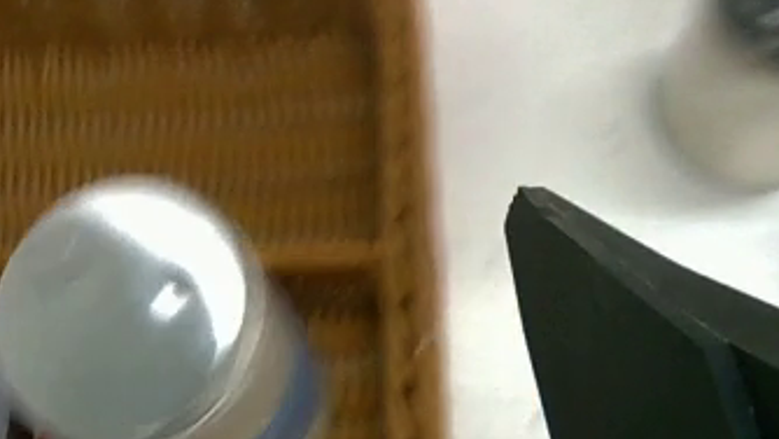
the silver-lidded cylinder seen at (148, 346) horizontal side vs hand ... left
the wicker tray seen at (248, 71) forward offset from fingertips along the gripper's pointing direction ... 17.7 centimeters
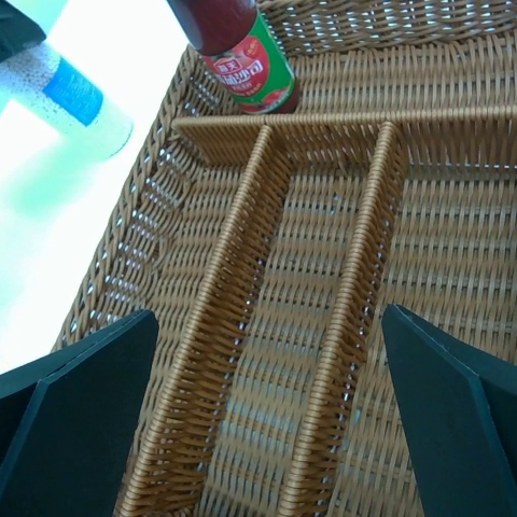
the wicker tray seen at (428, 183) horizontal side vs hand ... right
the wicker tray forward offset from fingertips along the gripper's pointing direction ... 13.7 centimeters
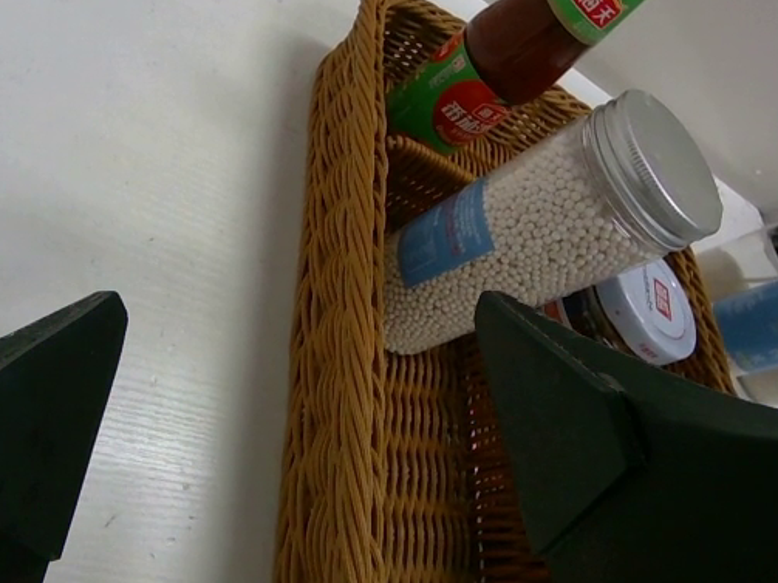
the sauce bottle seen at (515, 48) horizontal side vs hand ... right
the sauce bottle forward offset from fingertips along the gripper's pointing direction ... 16.9 centimeters
